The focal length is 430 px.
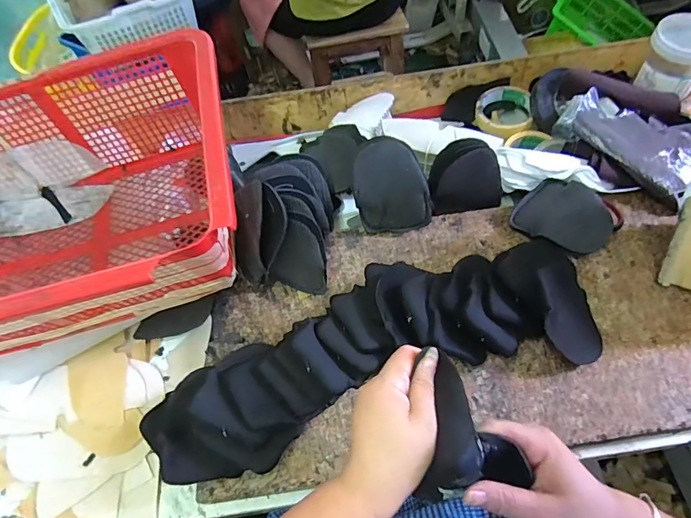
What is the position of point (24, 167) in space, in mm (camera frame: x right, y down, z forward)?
(-378, -106, 549)

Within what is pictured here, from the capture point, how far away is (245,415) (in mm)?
380

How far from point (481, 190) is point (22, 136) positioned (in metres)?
0.544

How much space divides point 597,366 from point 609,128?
12.60 inches

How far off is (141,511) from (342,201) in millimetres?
428

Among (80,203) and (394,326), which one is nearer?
(394,326)

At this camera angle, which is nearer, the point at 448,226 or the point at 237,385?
the point at 237,385

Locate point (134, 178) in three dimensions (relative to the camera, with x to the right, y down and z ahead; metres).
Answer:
(-0.257, -0.097, 0.558)

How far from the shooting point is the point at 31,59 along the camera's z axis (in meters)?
1.840

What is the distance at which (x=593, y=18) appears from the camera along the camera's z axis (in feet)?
6.182

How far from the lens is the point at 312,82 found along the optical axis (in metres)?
1.758

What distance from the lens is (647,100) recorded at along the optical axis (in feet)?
1.953

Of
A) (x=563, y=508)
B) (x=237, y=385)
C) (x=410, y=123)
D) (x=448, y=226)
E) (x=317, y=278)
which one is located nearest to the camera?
(x=563, y=508)

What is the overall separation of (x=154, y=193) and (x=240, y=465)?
33.7 cm

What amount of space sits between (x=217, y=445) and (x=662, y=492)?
115.7 cm

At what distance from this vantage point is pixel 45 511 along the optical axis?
43.8 centimetres

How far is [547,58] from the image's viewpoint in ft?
2.060

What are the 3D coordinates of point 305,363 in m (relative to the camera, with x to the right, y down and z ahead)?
(-0.035, 0.097, 0.390)

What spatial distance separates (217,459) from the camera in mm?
374

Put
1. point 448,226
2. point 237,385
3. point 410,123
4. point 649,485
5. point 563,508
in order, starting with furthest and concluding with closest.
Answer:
1. point 649,485
2. point 410,123
3. point 448,226
4. point 237,385
5. point 563,508

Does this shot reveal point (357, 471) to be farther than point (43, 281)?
No

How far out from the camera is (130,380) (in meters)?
0.491

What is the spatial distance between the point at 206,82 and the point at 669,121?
619 millimetres
